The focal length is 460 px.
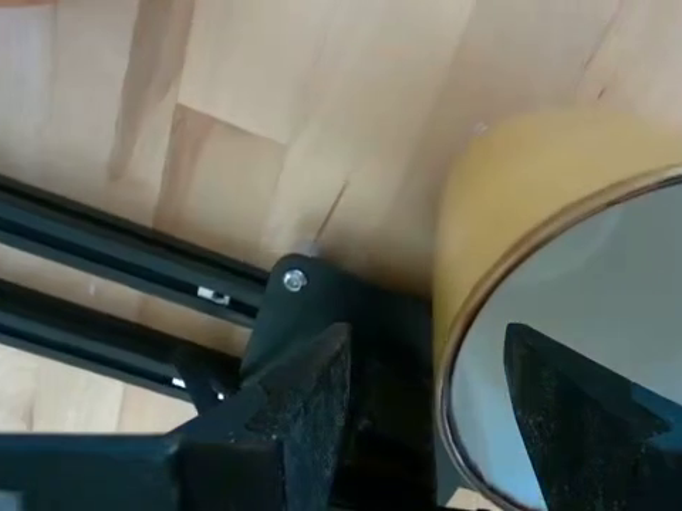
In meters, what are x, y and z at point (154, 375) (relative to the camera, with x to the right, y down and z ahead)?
(-0.090, 0.058, 0.231)

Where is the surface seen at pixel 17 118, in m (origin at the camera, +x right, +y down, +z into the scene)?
(-0.127, -0.054, 0.193)

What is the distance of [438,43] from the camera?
16.5 centimetres

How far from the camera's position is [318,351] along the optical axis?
8.8cm

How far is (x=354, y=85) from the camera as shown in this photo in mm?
175

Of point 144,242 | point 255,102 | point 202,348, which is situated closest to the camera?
point 255,102

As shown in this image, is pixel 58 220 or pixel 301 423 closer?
pixel 301 423

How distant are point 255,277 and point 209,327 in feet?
0.131

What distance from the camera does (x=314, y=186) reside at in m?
0.194

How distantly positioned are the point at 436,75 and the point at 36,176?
17.0cm

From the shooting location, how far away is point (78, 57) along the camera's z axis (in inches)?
7.10

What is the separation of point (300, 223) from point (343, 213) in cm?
1.9

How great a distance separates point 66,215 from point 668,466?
8.48 inches

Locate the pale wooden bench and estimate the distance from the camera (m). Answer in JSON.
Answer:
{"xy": [282, 100], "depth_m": 0.180}

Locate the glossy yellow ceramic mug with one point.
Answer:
[607,286]

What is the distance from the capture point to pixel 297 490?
65 millimetres

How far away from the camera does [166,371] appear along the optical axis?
0.227 metres

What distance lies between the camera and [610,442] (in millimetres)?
61

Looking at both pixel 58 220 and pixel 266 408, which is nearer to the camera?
pixel 266 408
